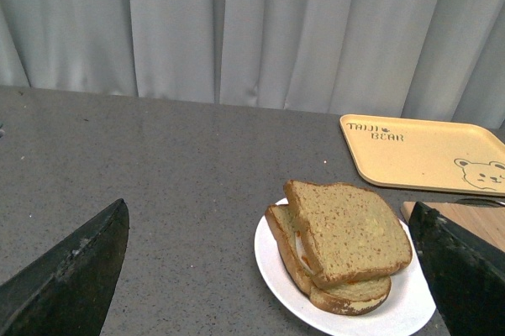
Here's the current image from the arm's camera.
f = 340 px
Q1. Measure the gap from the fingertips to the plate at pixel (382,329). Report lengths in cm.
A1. Around 28.9 cm, I'd say.

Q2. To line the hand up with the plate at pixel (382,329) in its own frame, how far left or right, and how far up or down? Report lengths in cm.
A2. Shift 12.8 cm right and 23.6 cm down.

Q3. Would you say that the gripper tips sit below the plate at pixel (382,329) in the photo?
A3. No.

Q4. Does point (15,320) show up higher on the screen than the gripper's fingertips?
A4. No.

